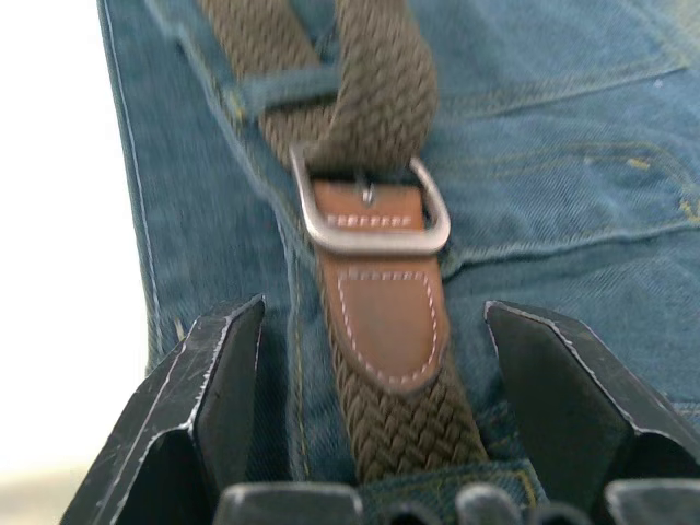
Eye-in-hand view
Q1. What's the camera's distance to pixel (605, 301)? (Unit: mm)
A1. 132

Q2. Find the depth of pixel (358, 277). (Unit: mm)
A2. 105

Q3. What's the difference between how far pixel (494, 16) is and how far pixel (183, 185) is from the camera? (Unit: mm)
A3. 80

Q4. Of the two, pixel (413, 197) and pixel (440, 190), which is closest to the camera?
A4. pixel (413, 197)

Q5. In this picture, how far from the camera is pixel (197, 255)? (Unit: mm)
A5. 116

Q6. Estimate, in the real 3D scene, the distance from pixel (197, 255) to pixel (183, 185). (Unit: mm)
A6. 24

